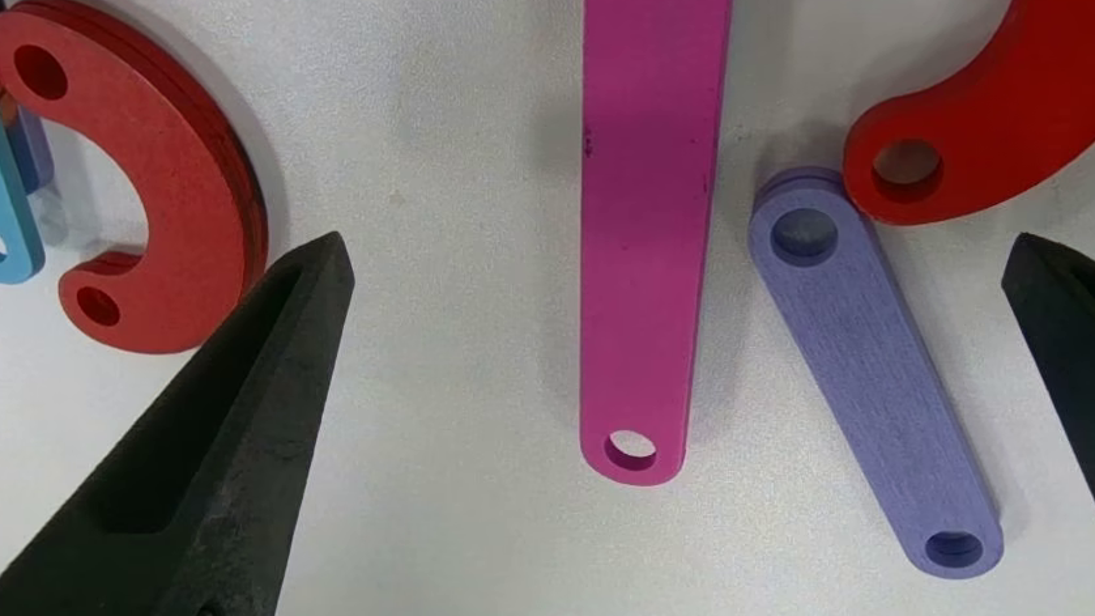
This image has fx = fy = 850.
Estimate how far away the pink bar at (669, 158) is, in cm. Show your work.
Actual span ~ 2.0 cm
Endpoints: (583, 157), (717, 160)
Span in pixels = sqrt((717 - 583)**2 + (160 - 157)**2) = 134 px
Distance = focal length * actual span / span in pixels = 850 * 2.0 / 134 = 12.7 cm
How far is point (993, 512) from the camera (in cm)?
15.7
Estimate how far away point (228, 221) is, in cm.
15.4
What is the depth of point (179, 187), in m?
0.152
